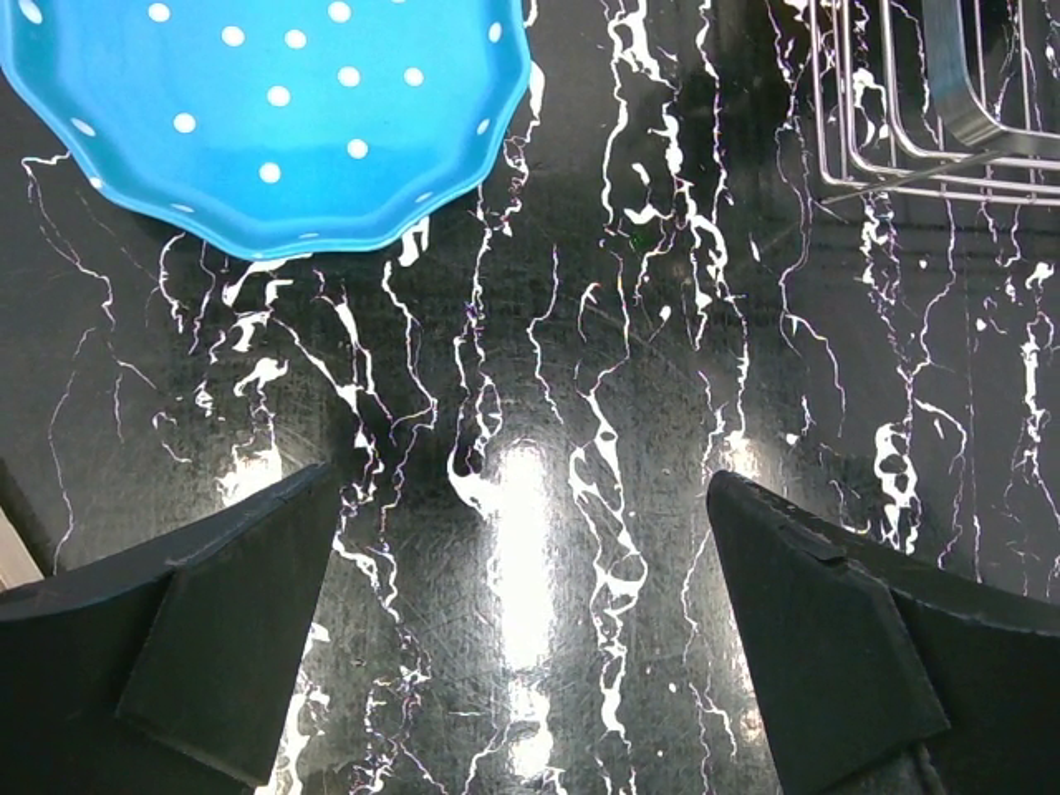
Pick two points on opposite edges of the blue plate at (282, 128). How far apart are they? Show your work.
True size ~ 16.4 cm
Edges: (53, 129), (504, 129)
Size in pixels = 504 - 53 = 451 px
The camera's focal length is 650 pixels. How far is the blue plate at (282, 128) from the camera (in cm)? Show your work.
Depth = focal length * true size / size in pixels = 650 * 16.4 / 451 = 23.6 cm
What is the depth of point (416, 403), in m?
0.28
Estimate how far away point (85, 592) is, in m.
0.07
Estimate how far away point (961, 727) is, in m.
0.06
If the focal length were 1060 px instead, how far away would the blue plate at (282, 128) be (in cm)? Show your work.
Depth = focal length * true size / size in pixels = 1060 * 16.4 / 451 = 38.5 cm
